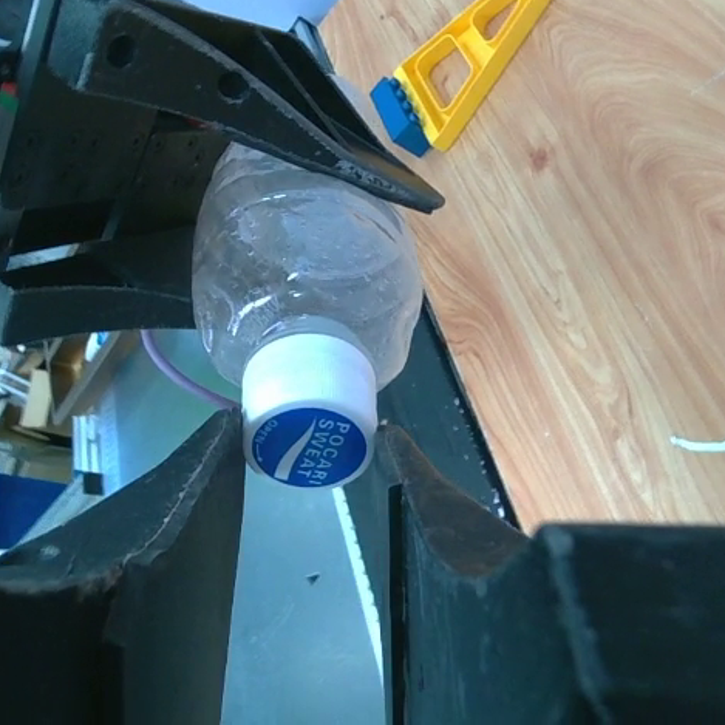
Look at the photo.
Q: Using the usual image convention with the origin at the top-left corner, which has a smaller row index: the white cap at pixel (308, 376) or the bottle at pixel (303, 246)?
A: the bottle
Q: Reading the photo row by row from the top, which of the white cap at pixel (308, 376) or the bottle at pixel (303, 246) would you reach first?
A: the bottle
